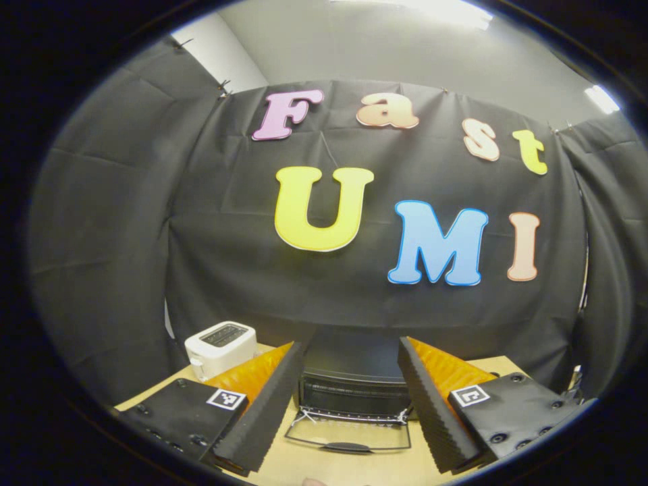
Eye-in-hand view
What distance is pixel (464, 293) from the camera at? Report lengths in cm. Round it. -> 64
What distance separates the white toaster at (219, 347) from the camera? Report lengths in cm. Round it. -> 45
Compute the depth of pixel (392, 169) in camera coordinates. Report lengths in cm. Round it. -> 69
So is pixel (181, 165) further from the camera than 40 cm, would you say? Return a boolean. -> True
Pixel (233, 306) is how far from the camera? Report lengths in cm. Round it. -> 78
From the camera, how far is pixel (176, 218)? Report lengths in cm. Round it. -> 80
